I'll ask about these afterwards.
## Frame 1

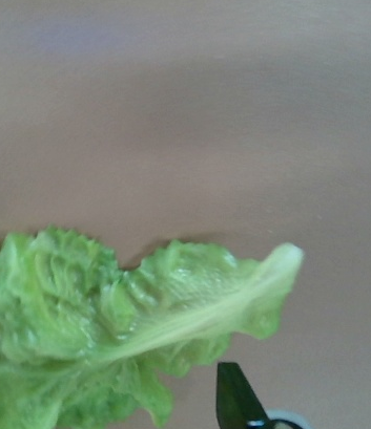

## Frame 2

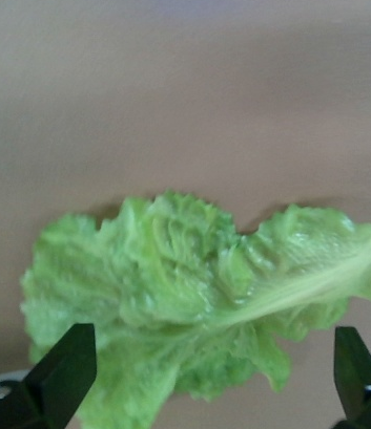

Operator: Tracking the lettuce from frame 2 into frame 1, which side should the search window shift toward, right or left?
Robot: left
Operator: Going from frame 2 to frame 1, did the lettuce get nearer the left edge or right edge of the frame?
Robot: left edge
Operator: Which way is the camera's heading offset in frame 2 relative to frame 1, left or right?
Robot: left
